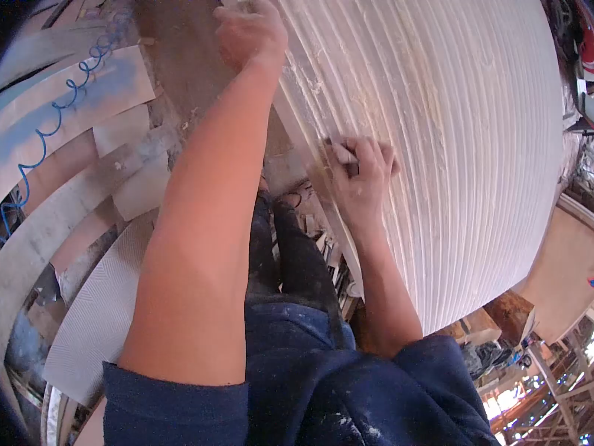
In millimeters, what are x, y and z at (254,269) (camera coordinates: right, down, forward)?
(-108, 117, 559)

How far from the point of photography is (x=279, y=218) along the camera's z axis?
103.0 centimetres

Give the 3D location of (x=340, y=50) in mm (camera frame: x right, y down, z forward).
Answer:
(53, -229, 236)

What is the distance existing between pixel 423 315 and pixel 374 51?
2.305 ft

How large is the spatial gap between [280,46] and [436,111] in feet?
0.821

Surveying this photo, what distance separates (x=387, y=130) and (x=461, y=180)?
0.622 feet

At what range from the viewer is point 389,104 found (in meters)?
0.277

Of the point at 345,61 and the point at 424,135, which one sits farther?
the point at 424,135

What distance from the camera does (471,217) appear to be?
391mm

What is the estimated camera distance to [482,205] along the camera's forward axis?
0.375 meters

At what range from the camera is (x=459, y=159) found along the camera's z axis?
32.0 cm

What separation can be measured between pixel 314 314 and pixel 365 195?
335 mm

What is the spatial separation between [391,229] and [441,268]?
0.216 metres

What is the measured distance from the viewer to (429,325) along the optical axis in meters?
0.647

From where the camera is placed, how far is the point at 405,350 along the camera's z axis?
273mm

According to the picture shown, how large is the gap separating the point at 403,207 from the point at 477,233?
24.8 cm

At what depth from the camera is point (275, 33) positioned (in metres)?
0.197

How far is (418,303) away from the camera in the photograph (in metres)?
0.551

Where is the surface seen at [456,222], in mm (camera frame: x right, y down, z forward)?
(334, -2, 396)
